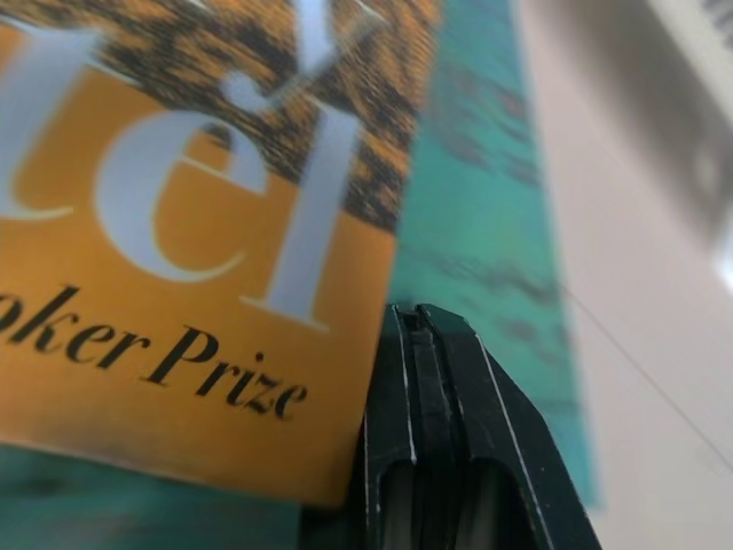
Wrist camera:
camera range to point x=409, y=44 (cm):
10
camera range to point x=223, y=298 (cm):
7
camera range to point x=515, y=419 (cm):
6
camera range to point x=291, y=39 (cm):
9
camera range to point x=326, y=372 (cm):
7
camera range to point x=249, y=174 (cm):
8
